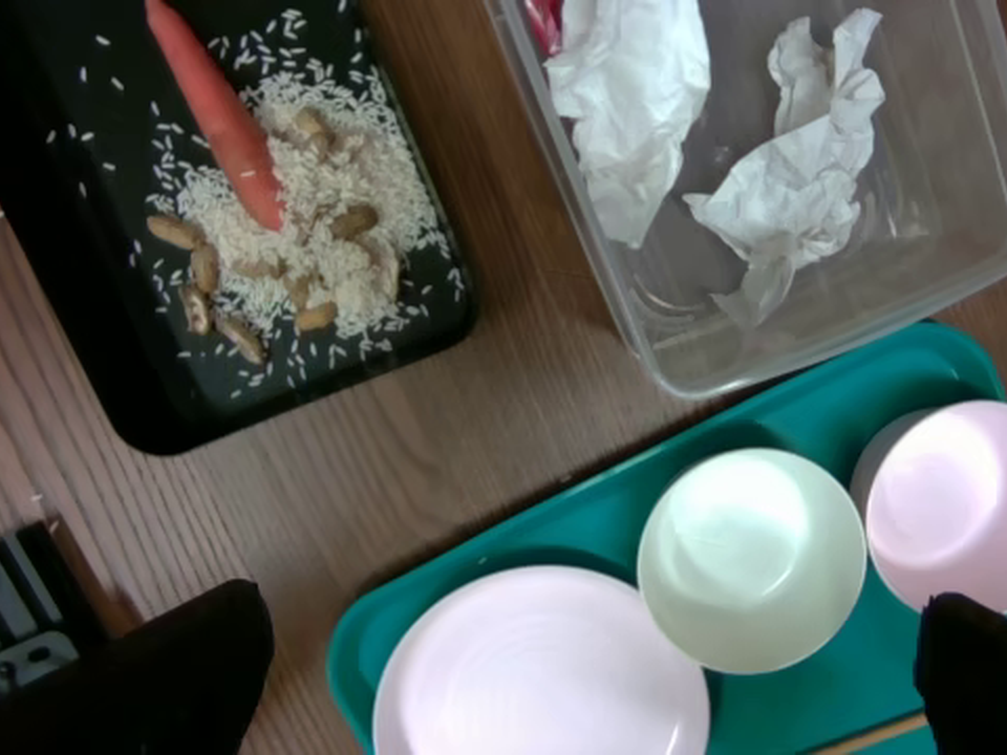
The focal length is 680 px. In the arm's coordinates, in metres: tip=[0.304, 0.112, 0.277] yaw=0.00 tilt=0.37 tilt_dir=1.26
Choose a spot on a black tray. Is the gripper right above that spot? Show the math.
Black tray: at (9, 49)
Going straight down, the gripper lands at: (534, 385)
Gap right in the picture ~ -0.256 m
Gap up in the picture ~ 0.164 m
Picture right, in the arm's axes = (cos(yaw), sin(yaw)) = (cos(0.00), sin(0.00)) = (1.000, 0.000)
Picture up, in the arm's axes = (-sin(yaw), cos(yaw)) = (0.000, 1.000)
Move = gap right * picture right + gap up * picture up = -0.256 * (1.000, 0.000) + 0.164 * (0.000, 1.000) = (-0.256, 0.164) m
Target = tip + move = (0.304, 0.112) + (-0.256, 0.164) = (0.048, 0.276) m
Distance to move = sqrt((-0.256)**2 + 0.164**2) = 0.304 m
Lined up (within 0.02 m)? 0.304 >= 0.02, so no
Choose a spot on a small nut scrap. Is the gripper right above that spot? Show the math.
Small nut scrap: at (231, 328)
Going straight down, the gripper lands at: (534, 385)
Gap right in the picture ~ -0.157 m
Gap up in the picture ~ 0.030 m
Picture right, in the arm's axes = (cos(yaw), sin(yaw)) = (cos(0.00), sin(0.00)) = (1.000, 0.000)
Picture up, in the arm's axes = (-sin(yaw), cos(yaw)) = (0.000, 1.000)
Move = gap right * picture right + gap up * picture up = -0.157 * (1.000, 0.000) + 0.030 * (0.000, 1.000) = (-0.157, 0.030) m
Target = tip + move = (0.304, 0.112) + (-0.157, 0.030) = (0.147, 0.142) m
Distance to move = sqrt((-0.157)**2 + 0.030**2) = 0.160 m
Lined up (within 0.02 m)? 0.160 >= 0.02, so no
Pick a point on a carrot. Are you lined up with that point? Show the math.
Carrot: at (231, 133)
Going straight down, the gripper lands at: (534, 385)
Gap right in the picture ~ -0.145 m
Gap up in the picture ~ 0.123 m
Picture right, in the arm's axes = (cos(yaw), sin(yaw)) = (cos(0.00), sin(0.00)) = (1.000, 0.000)
Picture up, in the arm's axes = (-sin(yaw), cos(yaw)) = (0.000, 1.000)
Move = gap right * picture right + gap up * picture up = -0.145 * (1.000, 0.000) + 0.123 * (0.000, 1.000) = (-0.145, 0.123) m
Target = tip + move = (0.304, 0.112) + (-0.145, 0.123) = (0.159, 0.235) m
Distance to move = sqrt((-0.145)**2 + 0.123**2) = 0.190 m
Lined up (within 0.02 m)? 0.190 >= 0.02, so no
